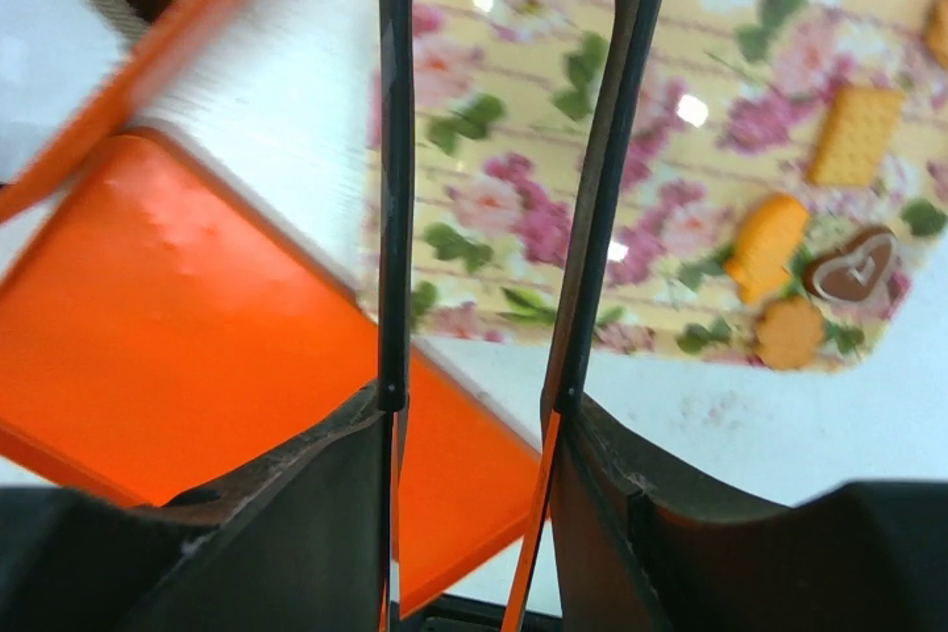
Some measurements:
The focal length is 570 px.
The width of the dark brown heart cookie @ (845, 275) is 49 millimetres.
Measured from the camera, the closer of the orange cookie @ (791, 323) and the pale yellow biscuit @ (865, 115) is the pale yellow biscuit.
Checking the glossy floral tray @ (752, 59) against the dark brown heart cookie @ (845, 275), the farther from the camera turns out to be the dark brown heart cookie.
The length of the yellow cookie @ (772, 233) is about 60 millimetres.
The camera depth at the yellow cookie @ (772, 233) is 278 millimetres.
